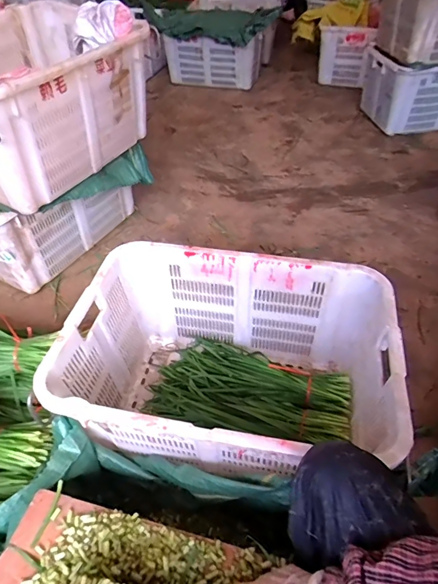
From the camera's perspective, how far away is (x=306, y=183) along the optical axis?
176.3cm

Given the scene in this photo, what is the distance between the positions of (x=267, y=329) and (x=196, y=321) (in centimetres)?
20.7

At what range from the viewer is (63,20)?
131.5 cm

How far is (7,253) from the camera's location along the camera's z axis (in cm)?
120.8

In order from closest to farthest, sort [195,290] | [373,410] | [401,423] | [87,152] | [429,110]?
[401,423] → [373,410] → [195,290] → [87,152] → [429,110]

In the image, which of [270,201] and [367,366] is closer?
[367,366]

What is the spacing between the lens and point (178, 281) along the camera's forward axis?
3.458ft

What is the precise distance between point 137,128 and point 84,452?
40.96 inches

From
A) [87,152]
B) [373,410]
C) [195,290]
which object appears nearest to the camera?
[373,410]

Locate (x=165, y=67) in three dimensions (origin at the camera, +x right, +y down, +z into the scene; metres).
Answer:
(-0.352, -1.470, 2.568)

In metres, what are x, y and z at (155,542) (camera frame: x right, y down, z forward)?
(-0.098, 0.389, 0.609)

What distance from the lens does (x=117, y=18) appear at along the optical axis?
1.078 meters

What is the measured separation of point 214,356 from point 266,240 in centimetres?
64.5

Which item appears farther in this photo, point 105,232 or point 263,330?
point 105,232

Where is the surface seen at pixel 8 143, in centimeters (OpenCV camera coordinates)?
(-49.8, -35.2, 92.9)

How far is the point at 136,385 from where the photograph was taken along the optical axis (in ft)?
3.628

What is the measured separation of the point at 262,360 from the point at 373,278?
0.355m

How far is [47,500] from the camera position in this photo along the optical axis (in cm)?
66.3

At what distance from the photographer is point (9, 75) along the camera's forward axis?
1093 millimetres

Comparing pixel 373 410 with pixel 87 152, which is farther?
pixel 87 152

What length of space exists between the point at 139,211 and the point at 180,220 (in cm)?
19.5

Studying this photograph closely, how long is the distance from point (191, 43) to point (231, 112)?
519 mm

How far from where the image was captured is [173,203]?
1702 mm
